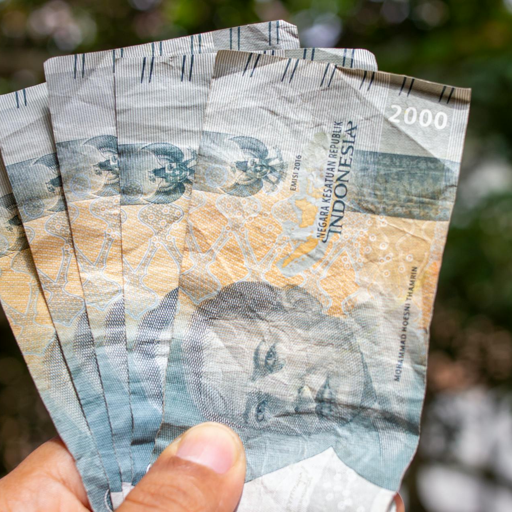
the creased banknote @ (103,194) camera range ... 15.9 cm.
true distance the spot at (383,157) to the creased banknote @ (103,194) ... 7.2 cm.
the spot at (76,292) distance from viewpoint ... 15.8 cm.
